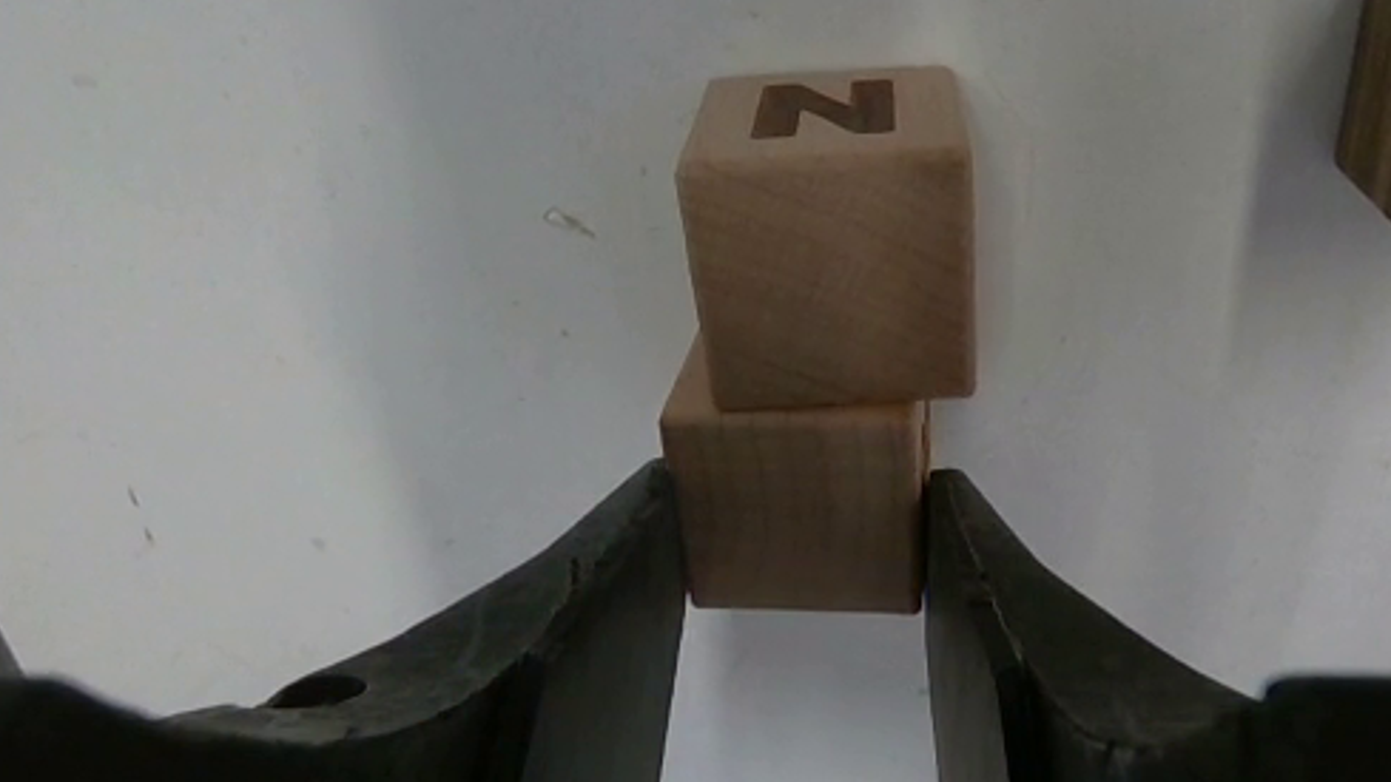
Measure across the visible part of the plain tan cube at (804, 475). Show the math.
Real size ~ 3.0 cm
Edge pixels: (670, 471), (923, 479)
Apparent size = sqrt((923 - 670)**2 + (479 - 471)**2) = 253 px
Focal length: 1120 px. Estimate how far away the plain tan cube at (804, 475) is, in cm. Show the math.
Distance from the camera = focal length * real size / apparent size = 1120 * 3.0 / 253 = 13.3 cm
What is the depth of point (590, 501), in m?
0.17
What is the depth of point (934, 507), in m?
0.13
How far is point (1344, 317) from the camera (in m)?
0.15
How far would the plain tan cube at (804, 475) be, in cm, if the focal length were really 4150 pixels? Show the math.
Distance from the camera = focal length * real size / apparent size = 4150 * 3.0 / 253 = 49.2 cm
